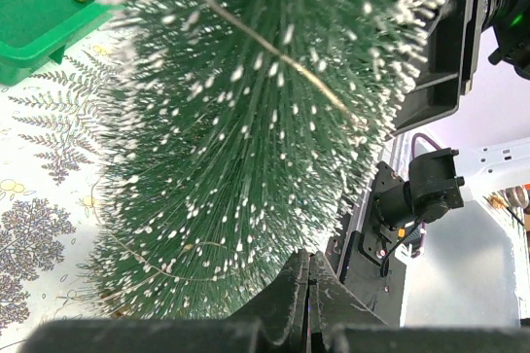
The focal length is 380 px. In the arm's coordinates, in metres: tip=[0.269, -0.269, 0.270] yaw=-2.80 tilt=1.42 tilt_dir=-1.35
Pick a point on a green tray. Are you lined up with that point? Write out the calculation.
Green tray: pixel (44, 21)
Where the gripper would land, going straight down: (123, 347)
Gap right in the picture ~ -0.151 m
Gap up in the picture ~ 0.295 m
Picture right, in the arm's axes = (cos(yaw), sin(yaw)) = (cos(-2.80), sin(-2.80)) = (-0.942, -0.335)
Picture up, in the arm's axes = (-sin(yaw), cos(yaw)) = (0.335, -0.942)
Move = gap right * picture right + gap up * picture up = -0.151 * (-0.942, -0.335) + 0.295 * (0.335, -0.942) = (0.241, -0.227) m
Target = tip + move = (0.269, -0.269) + (0.241, -0.227) = (0.510, -0.496) m
Distance to move = sqrt(0.241**2 + (-0.227)**2) = 0.331 m
Lined up (within 0.02 m)? 0.331 >= 0.02, so no
